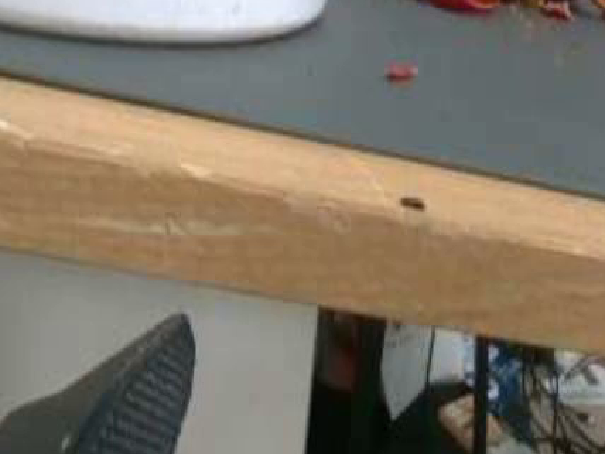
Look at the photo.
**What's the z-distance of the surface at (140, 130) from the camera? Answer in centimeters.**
16.9 centimeters

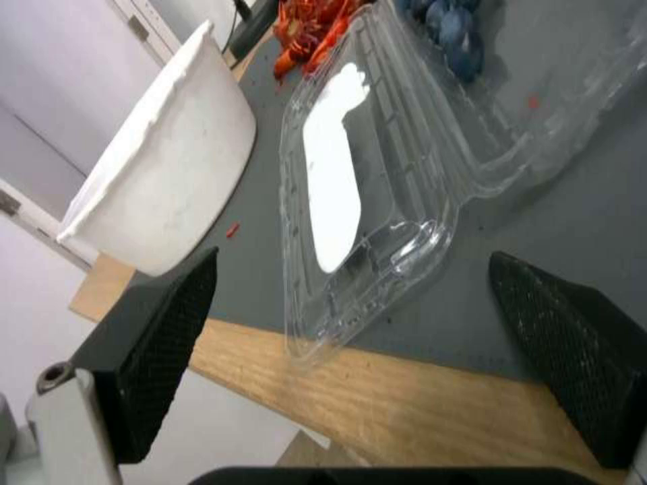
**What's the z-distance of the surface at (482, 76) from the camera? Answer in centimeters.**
17.9 centimeters

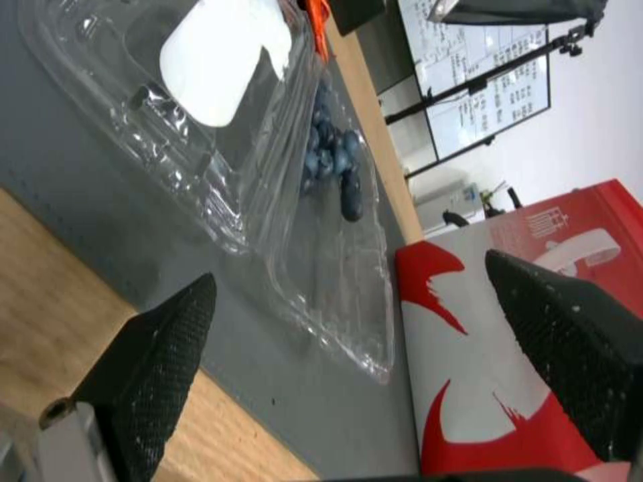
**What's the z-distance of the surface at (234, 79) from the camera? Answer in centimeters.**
16.6 centimeters

